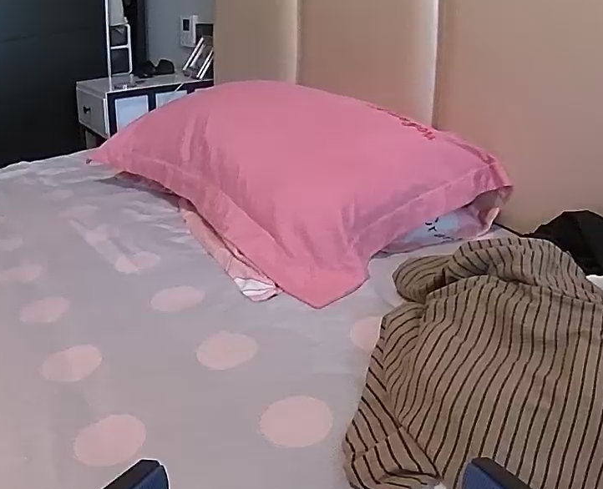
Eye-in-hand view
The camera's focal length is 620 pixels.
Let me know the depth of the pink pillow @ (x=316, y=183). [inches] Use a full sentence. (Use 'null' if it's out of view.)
The distance between the camera and the pink pillow @ (x=316, y=183) comes out to 32.2 in.
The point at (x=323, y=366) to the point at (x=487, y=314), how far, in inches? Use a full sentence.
The 3D distance between the point at (x=323, y=366) and the point at (x=487, y=314) comes to 6.6 in.
